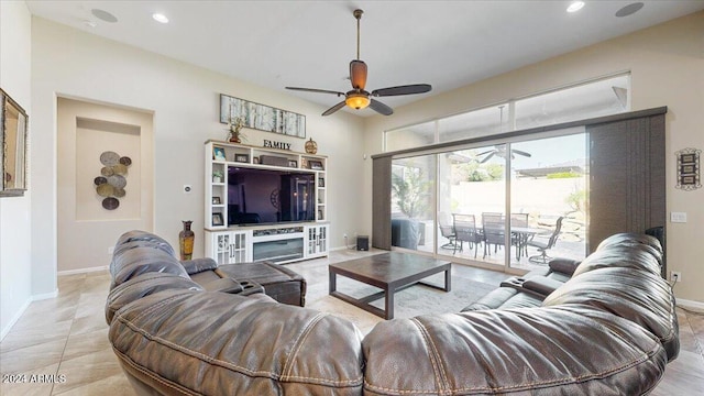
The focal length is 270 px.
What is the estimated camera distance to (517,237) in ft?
14.9

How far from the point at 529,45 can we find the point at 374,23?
2.21 meters

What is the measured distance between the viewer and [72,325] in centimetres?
261

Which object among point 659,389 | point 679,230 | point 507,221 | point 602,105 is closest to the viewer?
point 659,389

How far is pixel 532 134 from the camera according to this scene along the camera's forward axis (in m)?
4.28

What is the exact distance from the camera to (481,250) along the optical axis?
502 cm

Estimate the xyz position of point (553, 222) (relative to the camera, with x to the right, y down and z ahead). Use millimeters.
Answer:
(3078, 377, 4191)

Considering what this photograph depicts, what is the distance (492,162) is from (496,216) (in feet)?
3.10

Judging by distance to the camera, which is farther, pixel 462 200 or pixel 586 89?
pixel 462 200

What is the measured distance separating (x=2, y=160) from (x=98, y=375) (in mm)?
1956

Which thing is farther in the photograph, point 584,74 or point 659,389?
point 584,74

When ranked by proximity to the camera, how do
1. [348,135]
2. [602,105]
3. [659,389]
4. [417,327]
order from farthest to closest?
[348,135] > [602,105] > [659,389] > [417,327]

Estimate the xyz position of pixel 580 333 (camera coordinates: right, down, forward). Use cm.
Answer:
(49, 29, 59)

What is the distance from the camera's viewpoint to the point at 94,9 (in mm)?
3145

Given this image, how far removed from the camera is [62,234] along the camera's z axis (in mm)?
4148

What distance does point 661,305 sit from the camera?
2.61 ft

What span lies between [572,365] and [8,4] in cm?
471

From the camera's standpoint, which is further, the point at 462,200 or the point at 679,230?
the point at 462,200

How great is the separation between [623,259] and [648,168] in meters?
3.08

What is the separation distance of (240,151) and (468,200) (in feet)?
14.0

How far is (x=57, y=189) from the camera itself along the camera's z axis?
413cm

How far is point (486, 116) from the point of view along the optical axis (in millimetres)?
4906

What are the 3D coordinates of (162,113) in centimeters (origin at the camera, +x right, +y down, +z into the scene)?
(-288, -128, 417)
